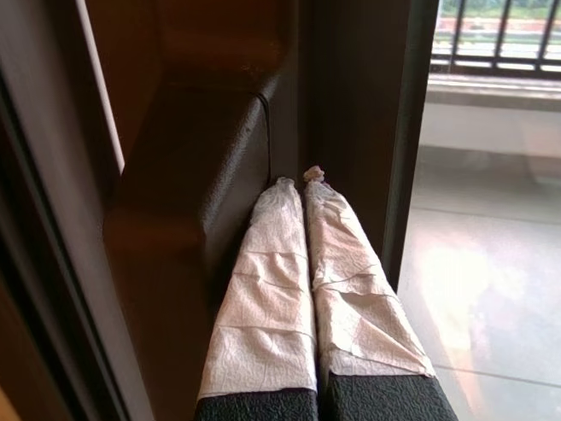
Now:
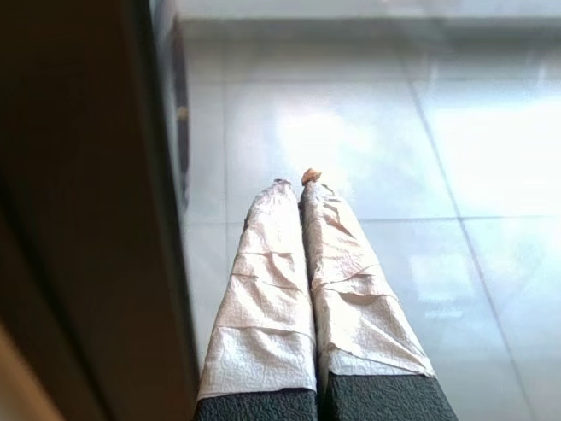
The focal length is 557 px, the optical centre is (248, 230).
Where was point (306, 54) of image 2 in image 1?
[463, 184]
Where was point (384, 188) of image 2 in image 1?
[532, 343]
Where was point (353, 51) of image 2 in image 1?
[516, 188]
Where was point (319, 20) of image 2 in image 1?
[483, 151]
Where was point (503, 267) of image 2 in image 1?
out of view
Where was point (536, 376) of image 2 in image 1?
out of view
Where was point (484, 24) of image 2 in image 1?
out of view
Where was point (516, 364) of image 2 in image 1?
out of view
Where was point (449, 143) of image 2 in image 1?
out of view
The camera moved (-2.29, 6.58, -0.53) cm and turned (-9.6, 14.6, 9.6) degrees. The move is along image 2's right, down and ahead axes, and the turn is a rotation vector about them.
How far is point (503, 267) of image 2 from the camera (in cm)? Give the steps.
In image 1: out of view, so can't triangulate
Estimated depth ≈ 142.3 cm
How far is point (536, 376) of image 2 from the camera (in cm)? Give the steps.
In image 1: out of view, so can't triangulate
Estimated depth ≈ 121.6 cm
